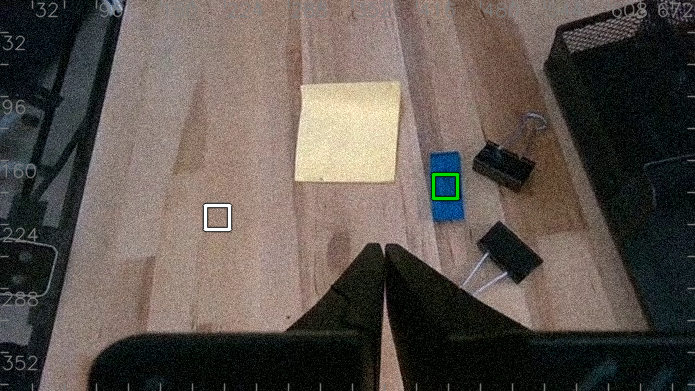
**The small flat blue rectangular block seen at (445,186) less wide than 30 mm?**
yes

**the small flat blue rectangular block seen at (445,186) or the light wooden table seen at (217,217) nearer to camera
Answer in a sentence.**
Comparing the small flat blue rectangular block seen at (445,186) and the light wooden table seen at (217,217), the smaller distance from the camera belongs to the small flat blue rectangular block.

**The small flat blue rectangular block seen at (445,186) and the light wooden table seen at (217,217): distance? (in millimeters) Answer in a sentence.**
distance from the small flat blue rectangular block seen at (445,186) to the light wooden table seen at (217,217) is roughly 176 mm

